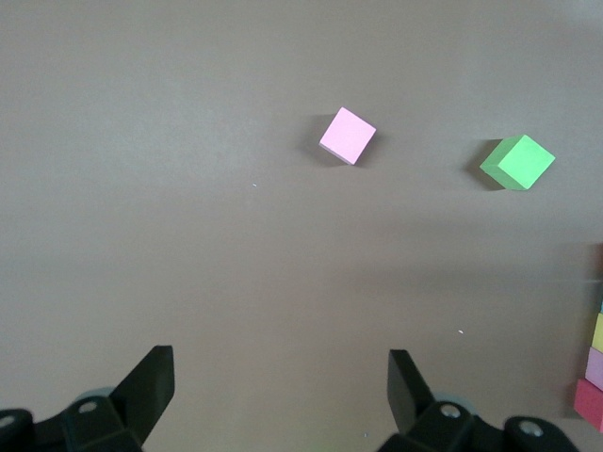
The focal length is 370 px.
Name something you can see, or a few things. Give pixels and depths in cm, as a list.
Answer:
- green cube (517, 162): 53.3 cm

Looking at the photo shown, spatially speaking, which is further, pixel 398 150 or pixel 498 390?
pixel 498 390

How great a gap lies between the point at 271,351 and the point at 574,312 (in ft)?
1.745

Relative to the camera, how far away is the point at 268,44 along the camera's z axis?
1.874 ft

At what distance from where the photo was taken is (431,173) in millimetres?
597

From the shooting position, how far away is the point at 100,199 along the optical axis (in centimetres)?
61.1

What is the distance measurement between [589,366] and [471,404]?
0.212 meters

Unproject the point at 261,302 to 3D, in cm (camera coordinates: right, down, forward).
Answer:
(-7.5, 12.6, 63.3)

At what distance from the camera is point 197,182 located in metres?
0.604

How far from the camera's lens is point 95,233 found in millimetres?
620

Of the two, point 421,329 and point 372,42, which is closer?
point 372,42

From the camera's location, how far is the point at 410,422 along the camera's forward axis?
0.119m

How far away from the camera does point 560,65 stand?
57.0 centimetres

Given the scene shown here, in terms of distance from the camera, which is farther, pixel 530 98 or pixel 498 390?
pixel 498 390

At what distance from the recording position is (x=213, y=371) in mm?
654

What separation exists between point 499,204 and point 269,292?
0.413 m

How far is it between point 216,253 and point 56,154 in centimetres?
31.1

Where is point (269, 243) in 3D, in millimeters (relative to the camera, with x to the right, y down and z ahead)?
(-58, 23, 618)
